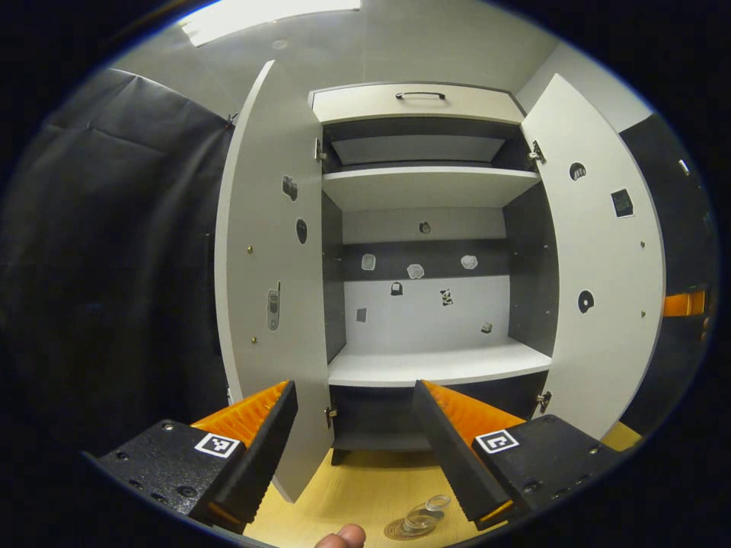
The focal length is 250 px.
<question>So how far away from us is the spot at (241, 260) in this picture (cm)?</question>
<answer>About 19.0 centimetres.</answer>
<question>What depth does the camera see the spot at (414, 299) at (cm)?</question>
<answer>About 66.5 centimetres.</answer>
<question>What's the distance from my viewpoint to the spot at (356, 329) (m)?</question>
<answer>About 0.675 metres.</answer>
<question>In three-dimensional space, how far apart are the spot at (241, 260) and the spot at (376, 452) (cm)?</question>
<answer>About 51.8 centimetres.</answer>
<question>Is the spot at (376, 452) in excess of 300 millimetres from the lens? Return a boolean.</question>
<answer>True</answer>
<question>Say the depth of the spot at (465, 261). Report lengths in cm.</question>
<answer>About 65.7 centimetres.</answer>
